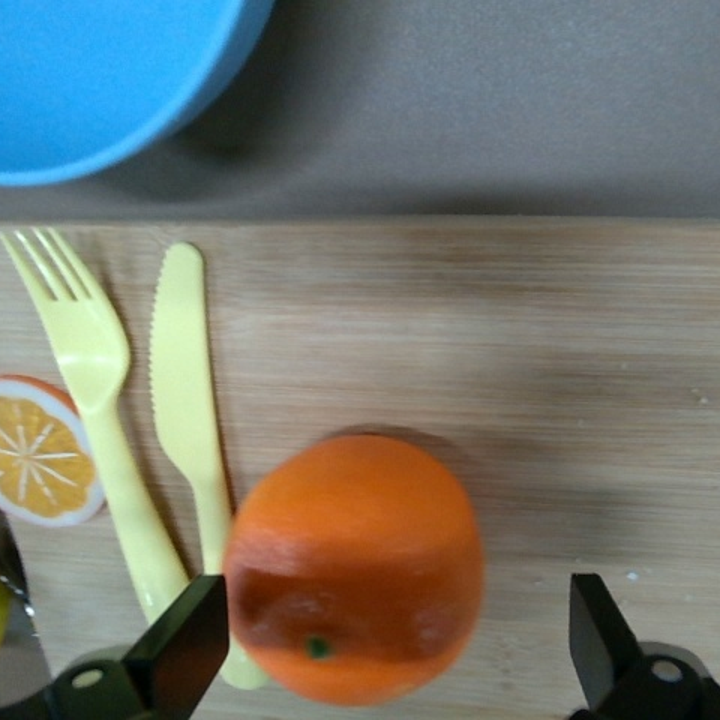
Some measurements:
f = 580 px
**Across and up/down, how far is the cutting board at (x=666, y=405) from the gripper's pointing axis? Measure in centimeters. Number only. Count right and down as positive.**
(7.9, -4.9)

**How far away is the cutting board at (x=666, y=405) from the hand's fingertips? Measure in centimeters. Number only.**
9.4

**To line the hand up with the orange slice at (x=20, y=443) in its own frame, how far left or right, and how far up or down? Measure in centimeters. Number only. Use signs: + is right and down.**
(-13.6, -3.2)

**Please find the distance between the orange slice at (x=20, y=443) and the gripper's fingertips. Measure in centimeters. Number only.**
14.6

